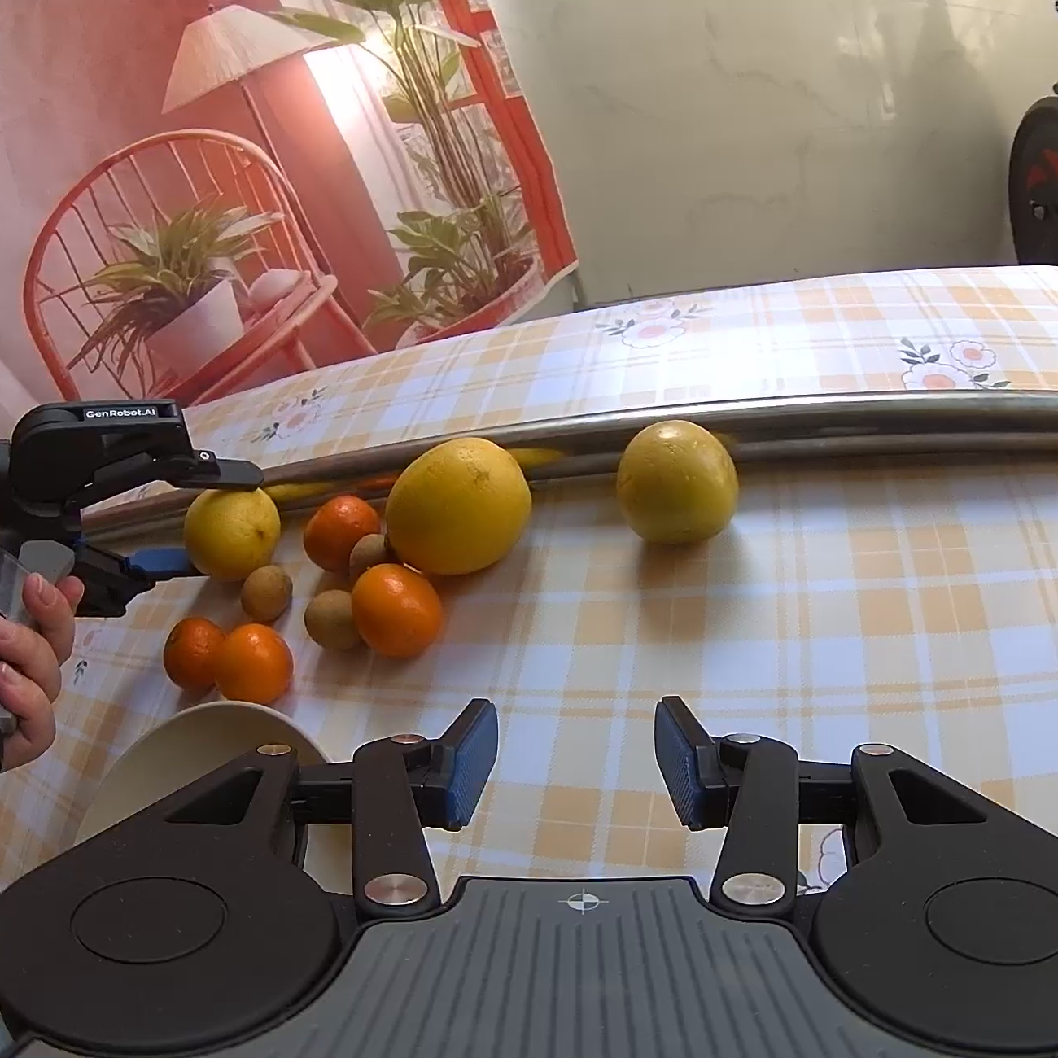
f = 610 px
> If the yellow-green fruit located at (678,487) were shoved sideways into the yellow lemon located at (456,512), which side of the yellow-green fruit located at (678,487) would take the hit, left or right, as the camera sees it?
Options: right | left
left
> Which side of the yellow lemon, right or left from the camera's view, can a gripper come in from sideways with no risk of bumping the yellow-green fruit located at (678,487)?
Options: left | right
left
